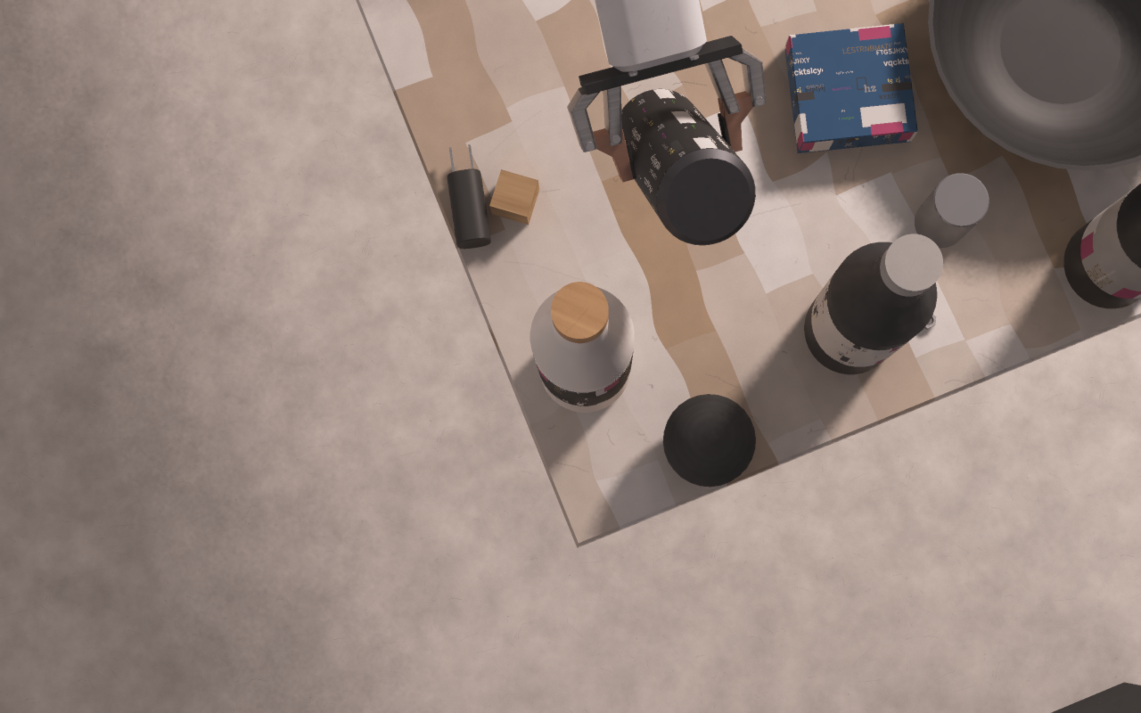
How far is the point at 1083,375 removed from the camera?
1.945 m

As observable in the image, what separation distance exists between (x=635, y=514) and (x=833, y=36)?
338 millimetres

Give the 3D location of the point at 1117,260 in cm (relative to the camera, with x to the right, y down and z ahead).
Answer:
(32.7, -5.7, 100.0)

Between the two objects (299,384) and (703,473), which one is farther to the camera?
(299,384)

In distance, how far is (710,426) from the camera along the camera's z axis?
3.385 ft

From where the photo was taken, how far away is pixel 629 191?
1.112 m

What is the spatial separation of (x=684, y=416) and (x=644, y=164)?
0.199m

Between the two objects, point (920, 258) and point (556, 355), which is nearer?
point (920, 258)

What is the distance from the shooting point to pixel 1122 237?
0.977 metres

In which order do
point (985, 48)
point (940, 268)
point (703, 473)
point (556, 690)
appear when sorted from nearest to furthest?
point (940, 268) < point (703, 473) < point (985, 48) < point (556, 690)

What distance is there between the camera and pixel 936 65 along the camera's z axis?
42.02 inches

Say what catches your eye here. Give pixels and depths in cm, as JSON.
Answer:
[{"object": "bottle", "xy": [583, 347], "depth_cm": 89.7}, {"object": "cylinder", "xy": [952, 209], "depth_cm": 103.8}]

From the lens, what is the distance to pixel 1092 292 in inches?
42.23

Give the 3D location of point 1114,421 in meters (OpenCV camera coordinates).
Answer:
(0.629, 0.075, 1.937)

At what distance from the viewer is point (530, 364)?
1098 millimetres

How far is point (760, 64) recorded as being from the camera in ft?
2.984

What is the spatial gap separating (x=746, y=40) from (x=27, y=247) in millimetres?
1159

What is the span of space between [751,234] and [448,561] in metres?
0.922
